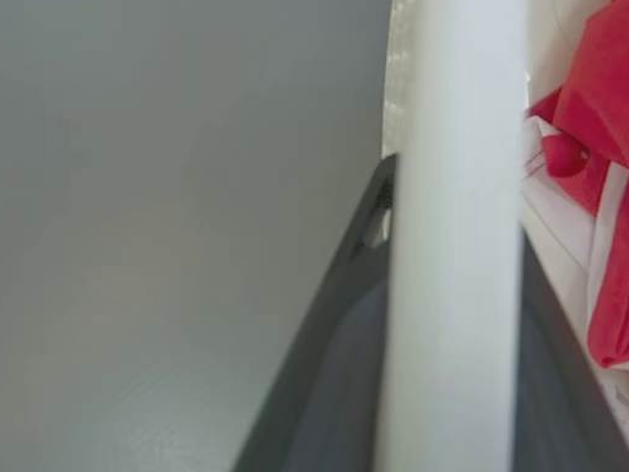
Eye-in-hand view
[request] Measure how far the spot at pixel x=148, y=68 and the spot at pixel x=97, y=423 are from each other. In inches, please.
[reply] 4.9in or so.
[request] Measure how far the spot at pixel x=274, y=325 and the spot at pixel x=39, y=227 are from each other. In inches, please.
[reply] 3.3in or so.
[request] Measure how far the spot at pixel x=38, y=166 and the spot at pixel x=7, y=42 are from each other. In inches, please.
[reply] 1.6in or so.
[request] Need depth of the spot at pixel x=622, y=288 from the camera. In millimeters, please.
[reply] I'd estimate 190mm.
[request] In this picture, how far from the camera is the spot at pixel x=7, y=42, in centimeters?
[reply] 19.6cm or so.
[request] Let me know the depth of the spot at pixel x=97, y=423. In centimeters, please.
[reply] Looks like 23.2cm.
